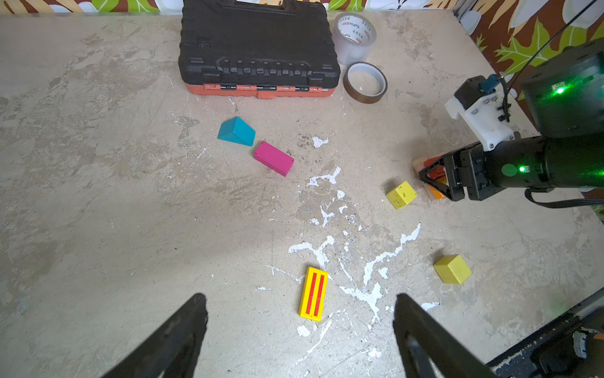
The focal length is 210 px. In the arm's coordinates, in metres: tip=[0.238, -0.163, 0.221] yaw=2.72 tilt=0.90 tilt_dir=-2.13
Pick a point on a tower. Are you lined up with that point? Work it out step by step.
Tower: at (430, 162)
Where the gripper would land if lowered vertically: (271, 295)
Offset right in the picture ≈ 0.253 m
Offset up in the picture ≈ 0.186 m
Picture right, in the arm's axes = (cos(yaw), sin(yaw)) = (cos(2.72), sin(2.72)) = (-0.912, 0.409)
Picture up, in the arm's axes = (-sin(yaw), cos(yaw)) = (-0.409, -0.912)
Move = offset right × picture right + offset up × picture up = 0.253 × (-0.912, 0.409) + 0.186 × (-0.409, -0.912) = (-0.307, -0.066) m
Target = tip + move = (0.238, -0.163) + (-0.307, -0.066) = (-0.069, -0.229) m
Length of the move = √((-0.307)² + (-0.066)²) = 0.314 m
Lined up (within 0.02 m)? 0.314 ≥ 0.02, so no
